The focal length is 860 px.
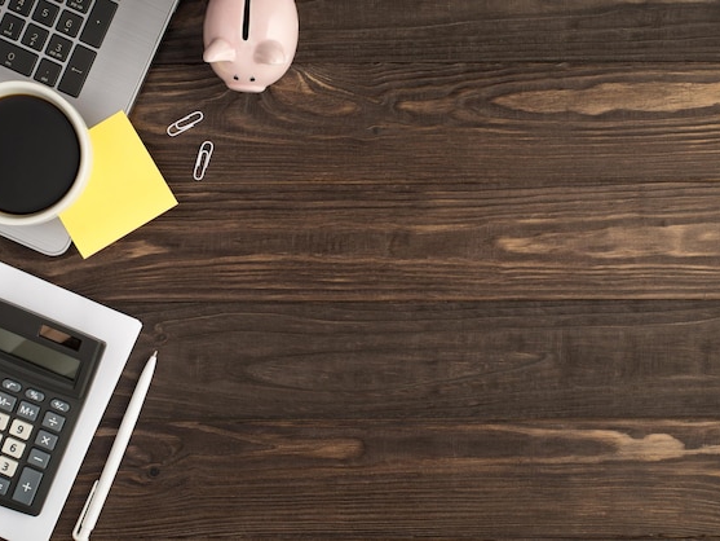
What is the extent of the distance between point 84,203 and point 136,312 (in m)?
0.11

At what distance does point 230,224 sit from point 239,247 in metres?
0.02

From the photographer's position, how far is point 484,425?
30.5 inches

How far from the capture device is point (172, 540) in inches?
30.1

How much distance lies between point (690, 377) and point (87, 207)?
0.56 meters

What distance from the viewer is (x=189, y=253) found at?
0.76 meters

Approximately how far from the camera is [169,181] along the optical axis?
2.48 ft

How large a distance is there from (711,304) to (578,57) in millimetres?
253

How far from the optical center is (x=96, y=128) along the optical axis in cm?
73

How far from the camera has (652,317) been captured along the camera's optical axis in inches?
30.6

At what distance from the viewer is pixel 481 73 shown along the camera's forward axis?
0.77 metres

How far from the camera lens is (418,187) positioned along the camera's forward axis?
2.52ft

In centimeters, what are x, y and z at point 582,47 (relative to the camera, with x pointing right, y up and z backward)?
(20, 20, -77)

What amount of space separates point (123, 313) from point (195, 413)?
110 mm

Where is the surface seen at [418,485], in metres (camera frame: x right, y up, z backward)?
(0.05, -0.19, -0.78)

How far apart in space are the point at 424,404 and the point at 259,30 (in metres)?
0.35

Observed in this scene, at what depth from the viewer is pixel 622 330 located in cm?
78

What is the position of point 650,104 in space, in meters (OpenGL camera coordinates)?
(0.26, 0.15, -0.77)
